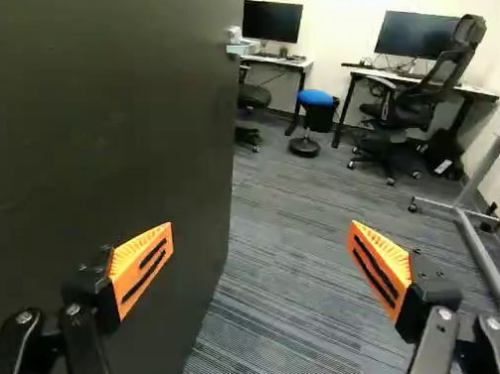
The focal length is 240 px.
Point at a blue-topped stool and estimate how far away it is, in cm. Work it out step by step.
Pixel: (319, 104)
Opposite edges: (307, 157), (320, 91)
Apparent span = √((320 - 307)² + (157 - 91)²) = 67 px
Physical span ≈ 62.8 cm
Depth = focal length · physical span / apparent span = 240 · 62.8 / 67 = 225.0 cm
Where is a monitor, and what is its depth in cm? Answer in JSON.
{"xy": [272, 21], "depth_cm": 260.8}
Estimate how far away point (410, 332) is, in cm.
11.2
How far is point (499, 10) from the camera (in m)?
2.108
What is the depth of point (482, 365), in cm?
9.3
